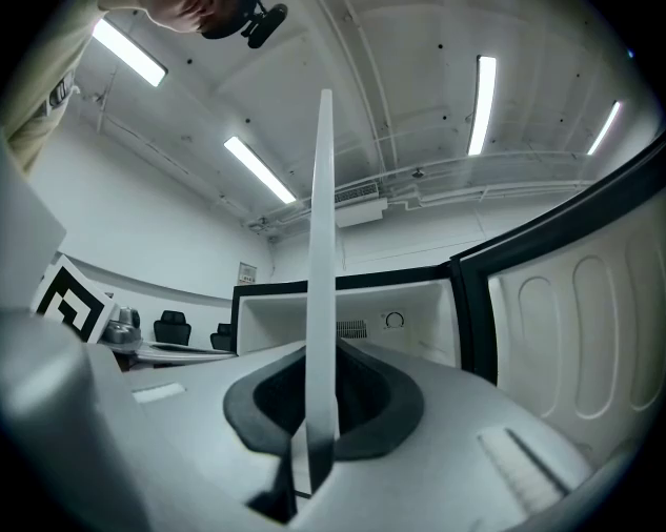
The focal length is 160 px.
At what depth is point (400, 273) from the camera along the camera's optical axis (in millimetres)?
228

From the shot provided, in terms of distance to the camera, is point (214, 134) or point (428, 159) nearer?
point (214, 134)

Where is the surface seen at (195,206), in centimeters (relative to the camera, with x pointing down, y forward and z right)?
(-98.1, 204.2, -228.6)

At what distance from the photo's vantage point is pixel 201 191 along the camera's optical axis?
2.055 meters

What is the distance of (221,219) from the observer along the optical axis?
99.40 inches

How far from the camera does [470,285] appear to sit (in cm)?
15.2

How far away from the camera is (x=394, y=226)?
2.769m

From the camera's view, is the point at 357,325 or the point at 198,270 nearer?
the point at 357,325

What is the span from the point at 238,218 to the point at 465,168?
4.392 metres

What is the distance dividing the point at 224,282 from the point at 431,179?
3.987m

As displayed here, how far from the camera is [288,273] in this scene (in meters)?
3.436

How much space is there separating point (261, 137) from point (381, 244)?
254.5 centimetres

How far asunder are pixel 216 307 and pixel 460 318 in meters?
3.080

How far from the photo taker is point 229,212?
270.5 cm

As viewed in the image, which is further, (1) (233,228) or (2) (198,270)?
(1) (233,228)

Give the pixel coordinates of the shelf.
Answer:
(324,261)

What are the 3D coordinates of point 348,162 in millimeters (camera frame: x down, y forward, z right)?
(-1655, 2263, 256)

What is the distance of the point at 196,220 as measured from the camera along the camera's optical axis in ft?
6.769
